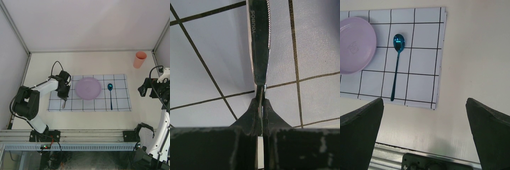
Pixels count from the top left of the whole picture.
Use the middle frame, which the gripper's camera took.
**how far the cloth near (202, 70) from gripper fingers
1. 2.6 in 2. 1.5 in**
1

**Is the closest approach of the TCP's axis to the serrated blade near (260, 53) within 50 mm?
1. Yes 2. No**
2

